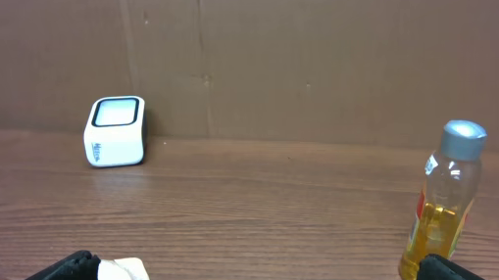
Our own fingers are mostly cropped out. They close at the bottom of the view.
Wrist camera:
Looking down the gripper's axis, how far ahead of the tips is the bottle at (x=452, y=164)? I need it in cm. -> 16.5 centimetres
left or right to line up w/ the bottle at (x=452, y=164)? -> Right
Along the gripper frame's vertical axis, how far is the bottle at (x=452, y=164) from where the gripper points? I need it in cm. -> Down: 4.8 centimetres
